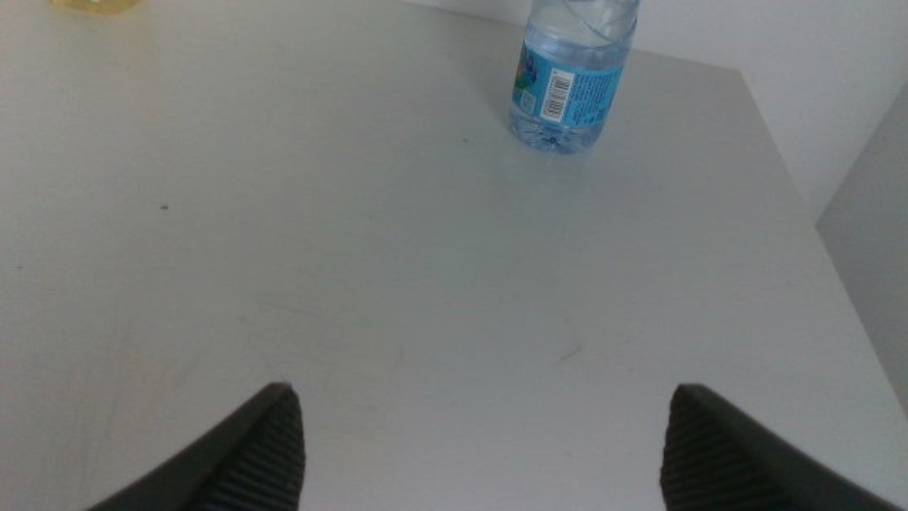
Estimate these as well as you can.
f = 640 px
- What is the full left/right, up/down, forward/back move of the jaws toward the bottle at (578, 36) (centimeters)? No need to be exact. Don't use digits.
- Six centimetres right, six centimetres up, thirty centimetres forward.
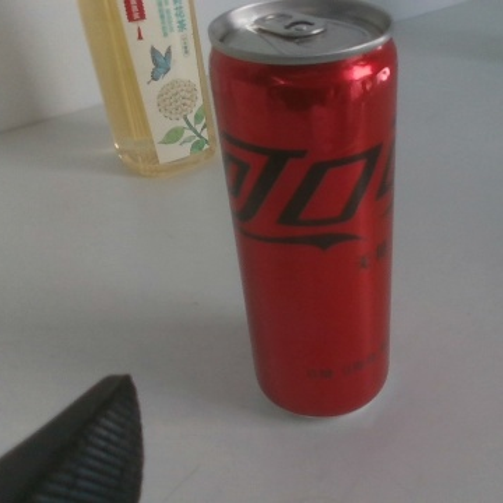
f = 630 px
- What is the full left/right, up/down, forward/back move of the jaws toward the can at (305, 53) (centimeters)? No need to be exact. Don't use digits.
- One centimetre left, six centimetres up, seven centimetres forward.
